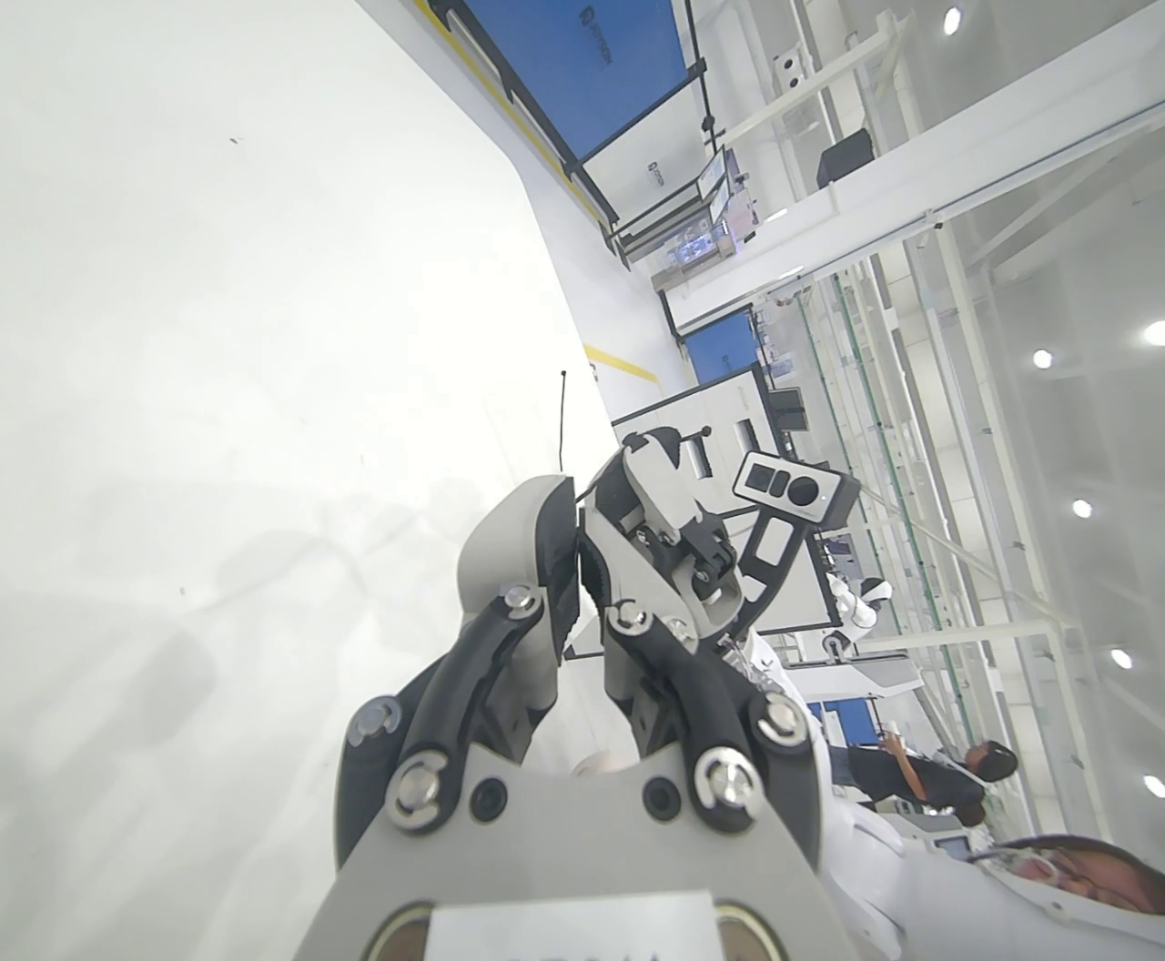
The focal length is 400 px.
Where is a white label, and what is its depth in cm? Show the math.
Position in the image: (637, 925)
Edges: (430, 926), (715, 926)
Span in the image = 715 - 430 = 285 px
Real span ≈ 3.2 cm
Depth = focal length × real span / span in the image = 400 × 3.2 / 285 = 4.5 cm
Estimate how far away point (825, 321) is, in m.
3.586
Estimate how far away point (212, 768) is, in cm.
14.4
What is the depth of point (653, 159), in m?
2.455
